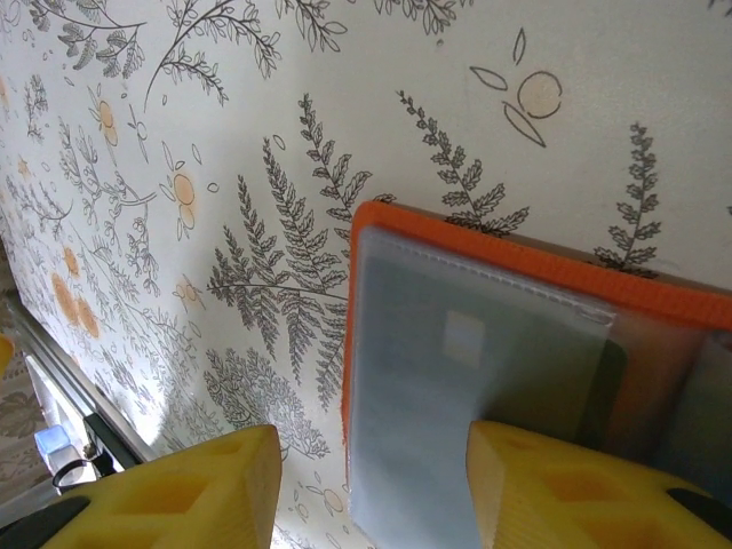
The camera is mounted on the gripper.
the surface at (9,299) behind the surface at (341,289) (depth): 31.6 centimeters
distance from camera to the surface at (687,319): 6.5 centimeters
farther object (the surface at (296,483) | the surface at (555,42)): The surface at (296,483)
camera-nearest of the surface at (7,219) and the surface at (668,37): The surface at (668,37)
direct distance the surface at (341,289)–the surface at (7,219): 36.9 centimeters
d(the surface at (687,319), the surface at (668,37)): 4.0 centimeters
